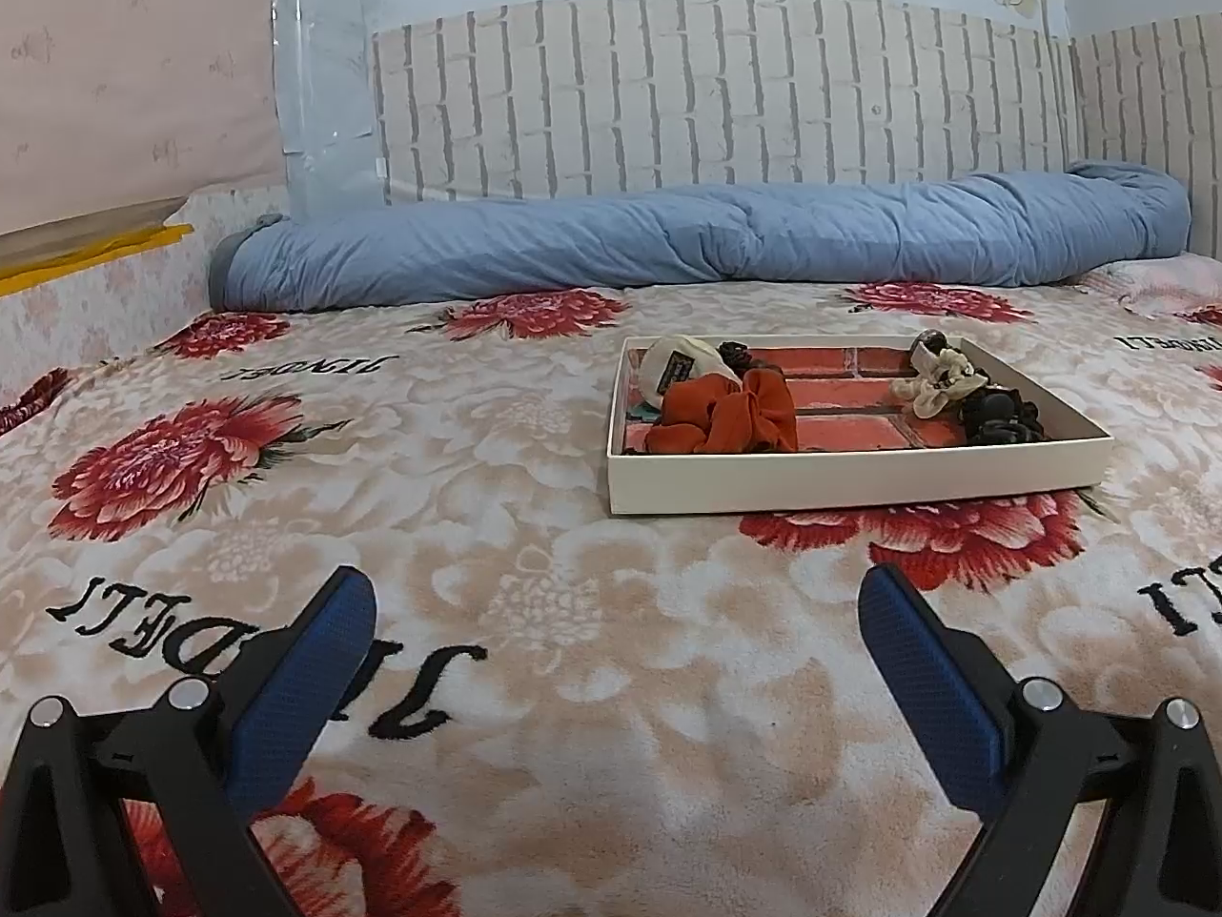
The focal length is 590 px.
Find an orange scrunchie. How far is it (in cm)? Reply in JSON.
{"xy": [711, 412], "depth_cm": 32.4}
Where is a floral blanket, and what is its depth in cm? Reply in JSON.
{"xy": [616, 782], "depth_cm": 16.3}
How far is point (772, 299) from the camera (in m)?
0.80
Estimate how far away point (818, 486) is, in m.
0.30
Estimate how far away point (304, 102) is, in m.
1.19
